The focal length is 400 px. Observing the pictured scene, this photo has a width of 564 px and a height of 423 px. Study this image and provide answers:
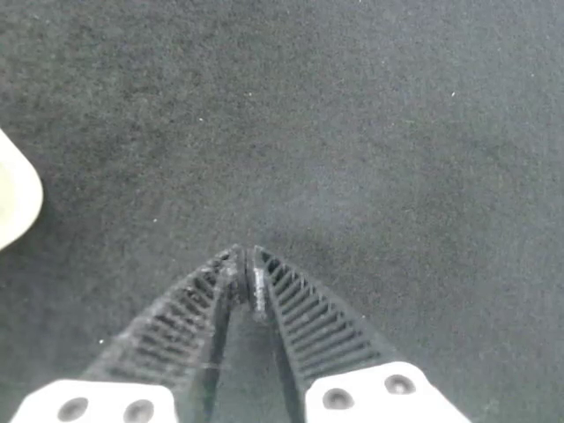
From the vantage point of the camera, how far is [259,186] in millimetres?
159

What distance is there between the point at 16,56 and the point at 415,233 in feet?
0.56

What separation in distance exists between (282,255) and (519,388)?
0.372ft

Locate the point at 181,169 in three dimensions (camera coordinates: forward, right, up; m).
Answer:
(0.154, -0.037, 0.014)

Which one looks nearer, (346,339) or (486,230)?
(346,339)

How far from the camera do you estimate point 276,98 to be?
6.57 inches

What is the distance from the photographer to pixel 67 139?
148 mm

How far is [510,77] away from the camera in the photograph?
192mm

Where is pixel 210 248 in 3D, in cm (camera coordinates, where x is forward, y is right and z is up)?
(15.1, -2.5, -1.6)

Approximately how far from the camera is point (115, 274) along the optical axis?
143 mm

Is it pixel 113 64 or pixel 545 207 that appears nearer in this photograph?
pixel 113 64

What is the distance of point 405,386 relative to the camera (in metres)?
0.08

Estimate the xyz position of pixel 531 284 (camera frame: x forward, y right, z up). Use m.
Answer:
(0.175, 0.111, -0.034)

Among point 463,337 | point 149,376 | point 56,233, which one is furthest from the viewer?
point 463,337

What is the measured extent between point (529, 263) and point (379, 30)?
0.405 ft

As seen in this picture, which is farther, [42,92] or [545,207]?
[545,207]

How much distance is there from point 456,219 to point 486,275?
0.03m

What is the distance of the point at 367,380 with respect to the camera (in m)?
0.07

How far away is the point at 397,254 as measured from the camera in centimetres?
16.5

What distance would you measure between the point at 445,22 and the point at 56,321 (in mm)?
207

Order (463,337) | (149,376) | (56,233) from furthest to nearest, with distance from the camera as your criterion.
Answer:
(463,337) > (56,233) > (149,376)

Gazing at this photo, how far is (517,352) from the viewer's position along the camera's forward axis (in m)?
0.17

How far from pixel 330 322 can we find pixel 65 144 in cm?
11.6
